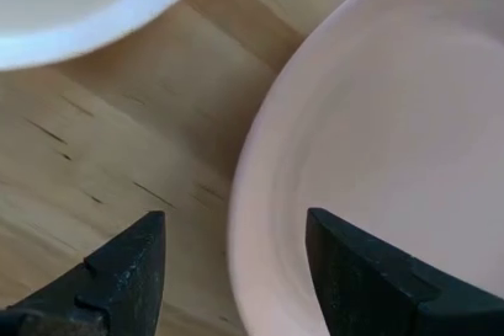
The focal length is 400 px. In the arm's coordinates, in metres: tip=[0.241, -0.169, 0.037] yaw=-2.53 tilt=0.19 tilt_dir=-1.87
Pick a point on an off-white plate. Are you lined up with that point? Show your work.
Off-white plate: pixel (418, 133)
Spot straight below the gripper: (206, 174)
Offset right in the picture ≈ 0.095 m
Offset up in the picture ≈ 0.014 m
Picture right, in the arm's axes = (cos(yaw), sin(yaw)) = (cos(-2.53), sin(-2.53)) = (-0.819, -0.574)
Picture up, in the arm's axes = (-sin(yaw), cos(yaw)) = (0.574, -0.819)
Move = offset right × picture right + offset up × picture up = 0.095 × (-0.819, -0.574) + 0.014 × (0.574, -0.819) = (-0.070, -0.066) m
Target = tip + move = (0.241, -0.169) + (-0.070, -0.066) = (0.171, -0.235) m
Distance to move = √((-0.070)² + (-0.066)²) = 0.096 m
Lined up (within 0.02 m)? 0.096 ≥ 0.02, so no
